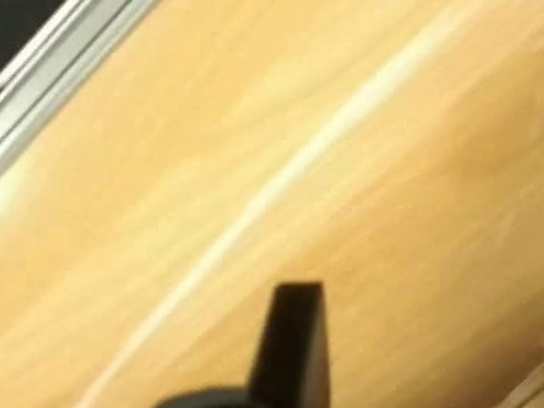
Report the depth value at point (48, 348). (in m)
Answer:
0.332 m
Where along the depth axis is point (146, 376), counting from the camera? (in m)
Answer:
0.334 m
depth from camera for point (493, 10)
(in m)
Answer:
0.268 m
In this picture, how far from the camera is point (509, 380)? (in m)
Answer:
0.323 m
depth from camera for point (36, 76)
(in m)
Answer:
0.316 m
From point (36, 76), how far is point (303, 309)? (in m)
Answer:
0.188 m
